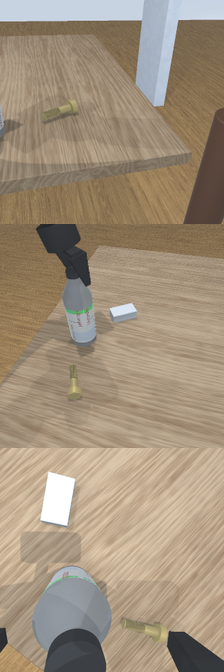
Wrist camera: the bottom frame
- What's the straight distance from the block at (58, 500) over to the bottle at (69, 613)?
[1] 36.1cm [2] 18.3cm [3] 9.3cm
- 2
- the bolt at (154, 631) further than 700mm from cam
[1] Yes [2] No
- 2
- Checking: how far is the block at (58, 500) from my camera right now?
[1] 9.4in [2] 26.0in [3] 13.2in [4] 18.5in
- 1
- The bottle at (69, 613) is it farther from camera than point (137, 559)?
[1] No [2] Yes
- 1
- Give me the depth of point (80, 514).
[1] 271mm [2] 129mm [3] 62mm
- 1
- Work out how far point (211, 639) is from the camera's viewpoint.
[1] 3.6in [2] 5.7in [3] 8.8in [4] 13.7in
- 4
